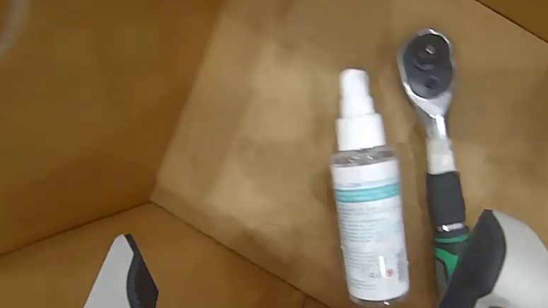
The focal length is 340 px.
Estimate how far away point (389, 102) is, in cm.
21.6
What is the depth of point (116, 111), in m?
0.174
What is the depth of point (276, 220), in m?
0.253
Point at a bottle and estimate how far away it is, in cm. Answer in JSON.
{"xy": [364, 165], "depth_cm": 19.3}
